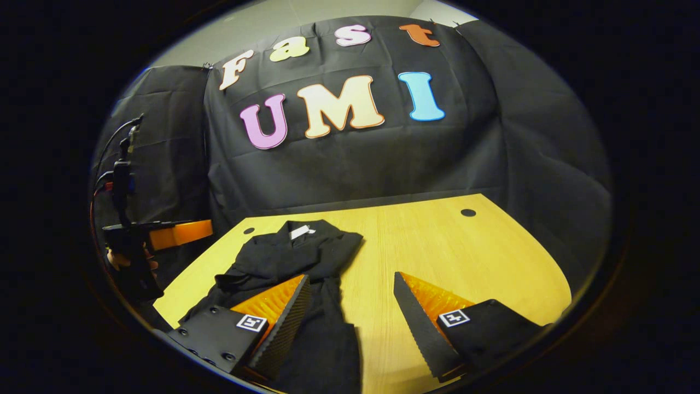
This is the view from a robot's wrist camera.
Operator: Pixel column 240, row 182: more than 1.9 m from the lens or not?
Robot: no
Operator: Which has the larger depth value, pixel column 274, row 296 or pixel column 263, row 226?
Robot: It would be pixel column 263, row 226.
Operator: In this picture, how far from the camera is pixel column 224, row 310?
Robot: Looks like 0.067 m.
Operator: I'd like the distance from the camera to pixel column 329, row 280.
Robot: It's roughly 0.348 m from the lens.
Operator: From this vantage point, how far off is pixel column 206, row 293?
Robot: The camera is 0.328 m from pixel column 206, row 293.
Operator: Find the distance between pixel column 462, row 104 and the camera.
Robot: About 0.554 m from the camera.
